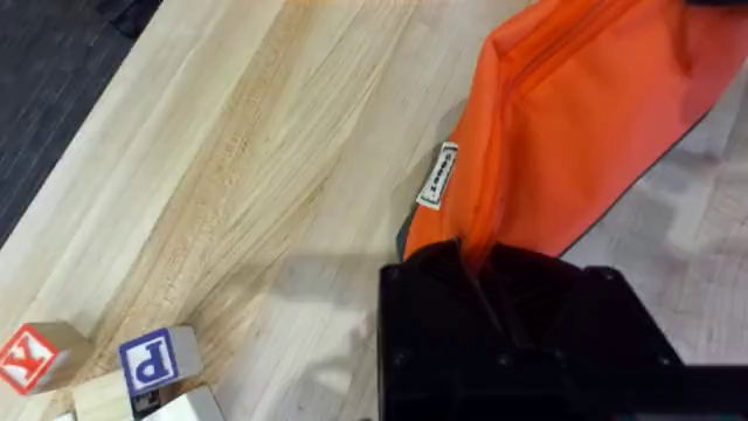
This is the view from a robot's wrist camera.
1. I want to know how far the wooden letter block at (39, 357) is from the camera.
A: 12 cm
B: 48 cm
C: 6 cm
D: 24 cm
D
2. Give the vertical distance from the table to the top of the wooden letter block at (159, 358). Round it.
3 cm
